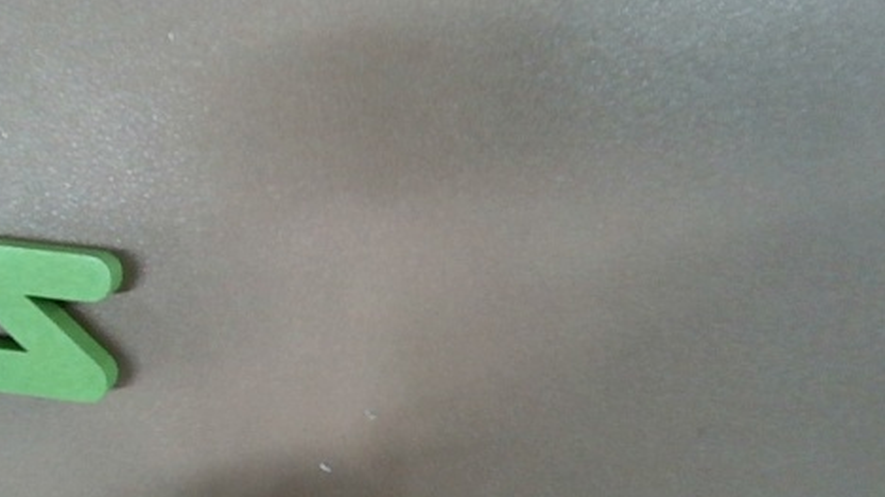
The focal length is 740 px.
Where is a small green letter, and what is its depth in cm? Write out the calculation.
Pixel: (19, 280)
Endpoints: (27, 393), (35, 242)
Size in the image = √((35 - 27)² + (393 - 242)²) = 151 px
Actual size ≈ 3.0 cm
Depth = focal length × actual size / size in the image = 740 × 3.0 / 151 = 14.7 cm
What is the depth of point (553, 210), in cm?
14.1
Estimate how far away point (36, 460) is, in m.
0.156
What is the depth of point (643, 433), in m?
0.152
